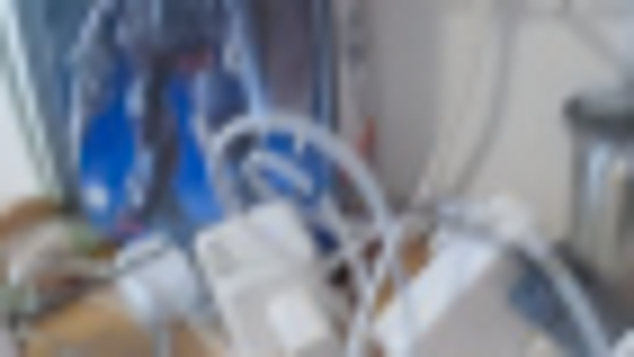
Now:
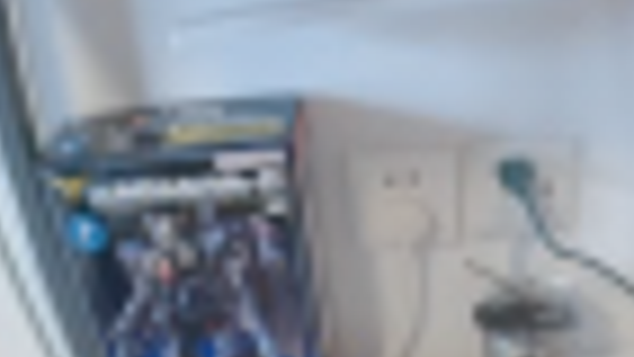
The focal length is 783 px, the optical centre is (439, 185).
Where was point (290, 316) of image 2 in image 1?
[297, 60]
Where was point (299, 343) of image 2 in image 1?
[305, 103]
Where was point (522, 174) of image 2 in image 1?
out of view
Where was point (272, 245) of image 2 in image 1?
out of view
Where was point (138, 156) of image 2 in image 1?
out of view
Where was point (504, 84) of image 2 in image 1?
out of view
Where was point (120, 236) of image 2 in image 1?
out of view
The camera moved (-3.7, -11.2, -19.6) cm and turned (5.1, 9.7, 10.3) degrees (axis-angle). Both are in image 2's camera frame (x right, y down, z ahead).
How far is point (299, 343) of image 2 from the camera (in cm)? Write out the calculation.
In image 1: (305, 103)
Lens distortion: small
Without the rotation = (305, 103) rotated by (-5.1, -9.7, -10.3) degrees = (158, 209)
Disparity in x = 158 - 299 = -141 px
Pixels from centre = 158 - 439 = -281 px
Depth = (focal length * move right - pixels from centre * move ahead) / disparity = (783 * (-3.7) - (-281) * (-19.6)) / (-141) = (-2897.1 - 5507.6) / (-141) = -8404.7 / (-141) = 59.6 cm
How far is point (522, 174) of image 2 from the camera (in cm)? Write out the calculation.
In image 1: out of view, so can't triangulate
Estimated depth ≈ 61.5 cm
